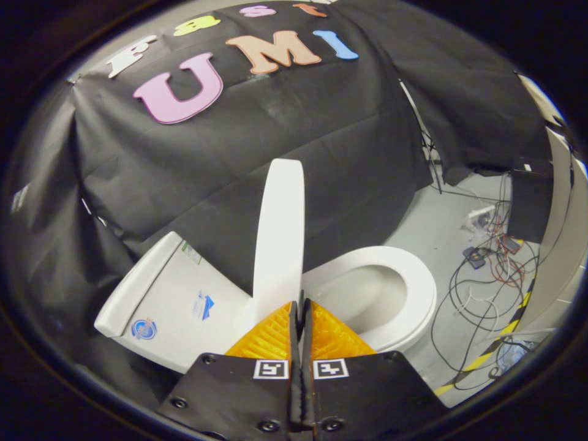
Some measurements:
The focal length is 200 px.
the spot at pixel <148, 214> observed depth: 57 cm
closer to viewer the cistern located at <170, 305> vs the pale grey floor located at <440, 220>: the cistern
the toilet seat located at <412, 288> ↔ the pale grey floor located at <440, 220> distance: 86 cm
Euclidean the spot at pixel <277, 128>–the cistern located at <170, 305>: 66 cm
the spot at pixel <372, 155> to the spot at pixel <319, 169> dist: 27 cm
